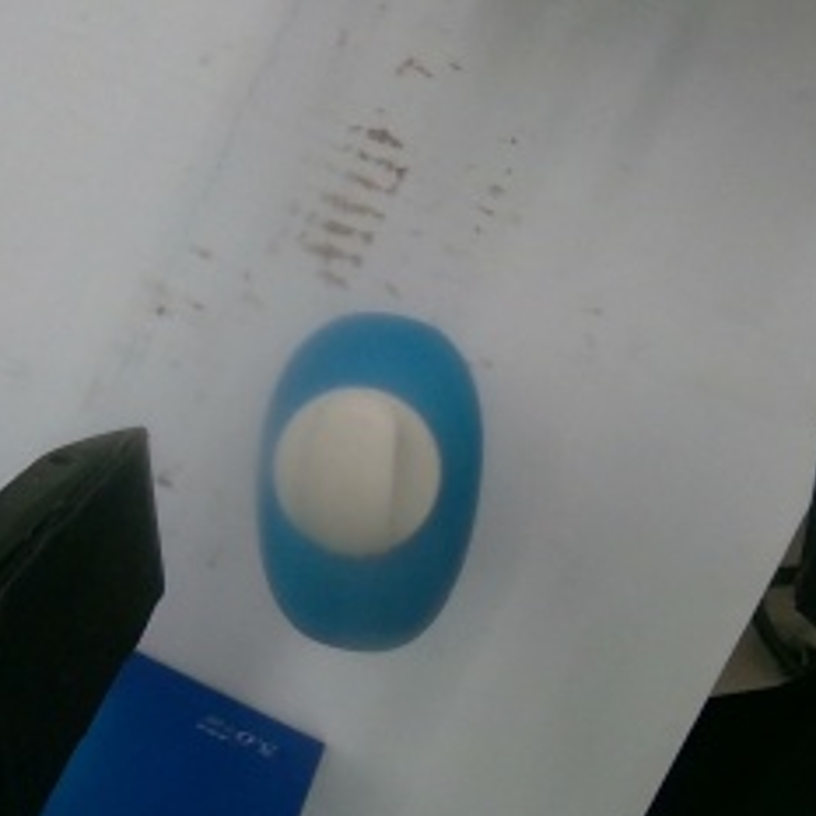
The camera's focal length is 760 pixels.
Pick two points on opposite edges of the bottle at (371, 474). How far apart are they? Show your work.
True span ≈ 7.9 cm
Edges: (371, 316), (371, 649)
Span in pixels = 649 − 316 = 333 px
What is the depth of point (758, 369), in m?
0.330
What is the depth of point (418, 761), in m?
0.340
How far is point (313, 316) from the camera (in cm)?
33.9
